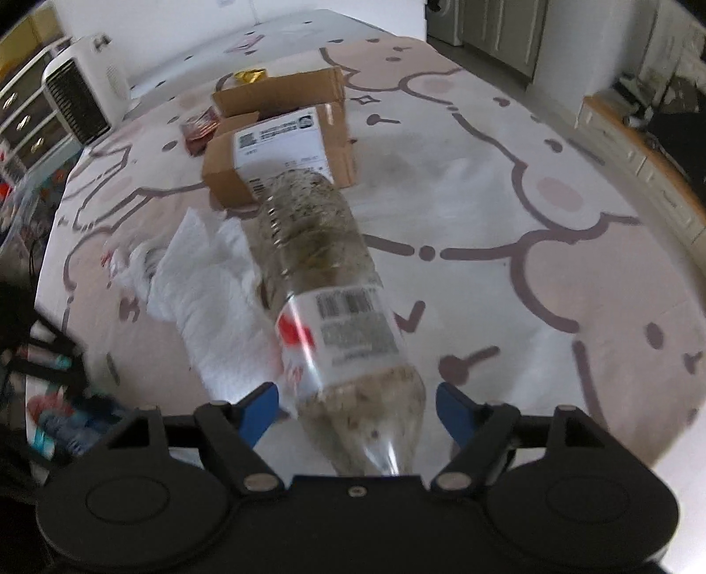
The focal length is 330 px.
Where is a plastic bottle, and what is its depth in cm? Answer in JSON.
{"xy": [351, 383], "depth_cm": 14.6}
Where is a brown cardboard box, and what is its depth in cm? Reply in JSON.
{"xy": [273, 96], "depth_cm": 26.1}
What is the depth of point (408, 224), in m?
0.264
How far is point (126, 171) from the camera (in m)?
0.363
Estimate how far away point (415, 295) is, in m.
0.235
